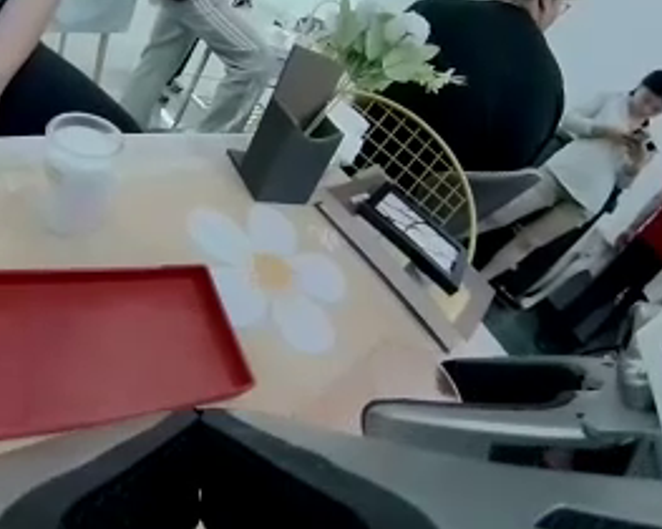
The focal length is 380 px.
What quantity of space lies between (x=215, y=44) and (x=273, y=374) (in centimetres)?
134.1

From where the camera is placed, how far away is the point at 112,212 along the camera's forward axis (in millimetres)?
274

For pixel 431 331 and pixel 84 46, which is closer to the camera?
pixel 431 331

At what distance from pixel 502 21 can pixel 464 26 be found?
3.96 inches

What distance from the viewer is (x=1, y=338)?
160 mm

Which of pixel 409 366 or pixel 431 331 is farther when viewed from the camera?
pixel 431 331

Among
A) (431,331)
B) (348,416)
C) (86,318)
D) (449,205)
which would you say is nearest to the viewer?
(86,318)

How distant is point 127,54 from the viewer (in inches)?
84.92

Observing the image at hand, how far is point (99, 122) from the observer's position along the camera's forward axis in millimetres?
223

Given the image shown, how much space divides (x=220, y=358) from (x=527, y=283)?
2724 millimetres

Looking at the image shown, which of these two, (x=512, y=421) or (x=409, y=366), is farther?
(x=409, y=366)

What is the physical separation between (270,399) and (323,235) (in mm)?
225

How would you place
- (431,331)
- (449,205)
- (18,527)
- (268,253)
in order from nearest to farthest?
1. (18,527)
2. (268,253)
3. (431,331)
4. (449,205)

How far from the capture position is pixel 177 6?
113.3cm

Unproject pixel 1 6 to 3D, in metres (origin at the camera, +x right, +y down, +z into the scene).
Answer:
(-0.495, -0.423, 0.367)

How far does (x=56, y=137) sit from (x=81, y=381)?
159mm

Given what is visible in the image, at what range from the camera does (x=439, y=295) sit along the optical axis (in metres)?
0.455

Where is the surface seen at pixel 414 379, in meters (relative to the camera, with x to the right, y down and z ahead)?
(0.083, 0.110, 0.384)

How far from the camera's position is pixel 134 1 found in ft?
4.441

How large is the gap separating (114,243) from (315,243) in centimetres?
22.6

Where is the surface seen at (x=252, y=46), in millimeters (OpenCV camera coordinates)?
(-242, -791, 1236)

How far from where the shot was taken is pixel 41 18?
41.7 cm

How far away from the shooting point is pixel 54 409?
0.534ft
